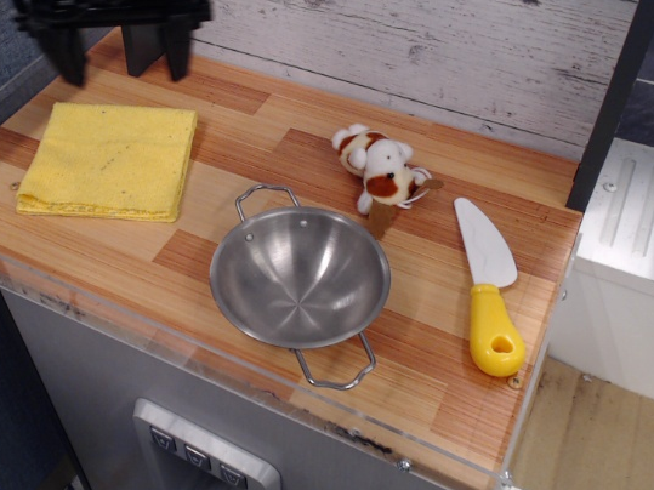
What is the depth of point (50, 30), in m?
0.38
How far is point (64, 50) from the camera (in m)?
0.39
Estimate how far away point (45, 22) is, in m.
0.37
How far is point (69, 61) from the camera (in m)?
0.40
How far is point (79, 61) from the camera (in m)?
0.41
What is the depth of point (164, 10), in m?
0.38
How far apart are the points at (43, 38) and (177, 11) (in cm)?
7.1
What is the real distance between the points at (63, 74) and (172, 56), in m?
0.06
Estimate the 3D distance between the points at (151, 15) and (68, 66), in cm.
5.5
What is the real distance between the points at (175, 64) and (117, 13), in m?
0.04
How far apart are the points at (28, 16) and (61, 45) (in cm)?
2.1
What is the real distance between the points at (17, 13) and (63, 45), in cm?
2.8
